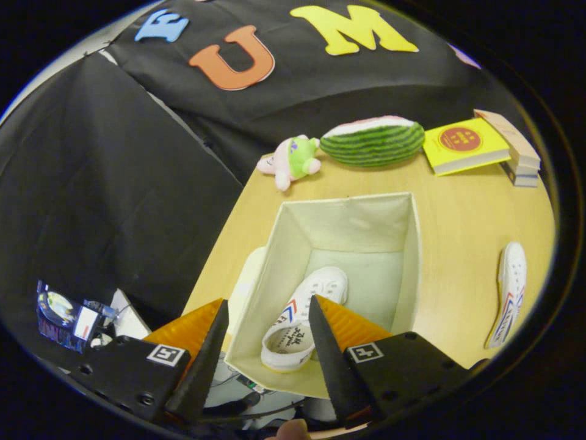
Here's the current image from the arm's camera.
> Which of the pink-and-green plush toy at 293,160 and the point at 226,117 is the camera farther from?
The point at 226,117, by depth.
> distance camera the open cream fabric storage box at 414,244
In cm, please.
20.7 cm from the camera.
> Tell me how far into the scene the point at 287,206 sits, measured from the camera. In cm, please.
That's 29.0 cm.
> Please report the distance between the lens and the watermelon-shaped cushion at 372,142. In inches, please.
16.4 in.
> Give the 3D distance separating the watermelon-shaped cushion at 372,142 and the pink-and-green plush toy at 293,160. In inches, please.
Around 8.9 in, point to point.
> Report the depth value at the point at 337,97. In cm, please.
53.5 cm, roughly.
